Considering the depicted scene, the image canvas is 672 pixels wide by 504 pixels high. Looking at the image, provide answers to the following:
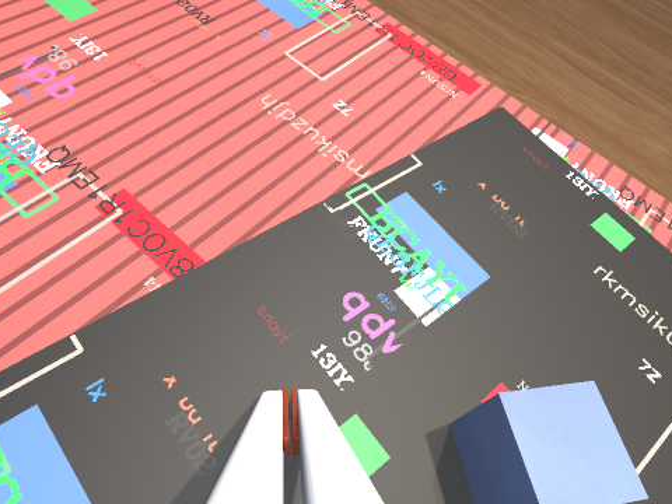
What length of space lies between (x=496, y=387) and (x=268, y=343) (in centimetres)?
6.8

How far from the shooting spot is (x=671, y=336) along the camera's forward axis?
0.608 ft

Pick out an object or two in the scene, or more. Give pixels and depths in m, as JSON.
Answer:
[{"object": "book", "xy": [381, 343], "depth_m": 0.157}, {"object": "block", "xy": [546, 448], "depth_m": 0.122}]

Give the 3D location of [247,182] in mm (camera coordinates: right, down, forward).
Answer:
(-37, -29, 219)

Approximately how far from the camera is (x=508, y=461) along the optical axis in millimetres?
125

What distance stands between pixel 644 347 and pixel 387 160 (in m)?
0.125

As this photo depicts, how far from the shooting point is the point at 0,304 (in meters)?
0.167

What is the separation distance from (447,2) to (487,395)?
2072 millimetres

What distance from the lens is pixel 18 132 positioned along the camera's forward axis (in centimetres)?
20.5

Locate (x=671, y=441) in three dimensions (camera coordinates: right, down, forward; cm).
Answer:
(9.8, 5.6, 16.3)

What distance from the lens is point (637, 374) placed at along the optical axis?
173 millimetres

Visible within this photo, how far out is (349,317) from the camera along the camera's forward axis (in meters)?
0.159

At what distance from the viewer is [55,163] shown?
20.1cm

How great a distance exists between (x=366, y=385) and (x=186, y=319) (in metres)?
0.053

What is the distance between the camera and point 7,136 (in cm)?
20.2
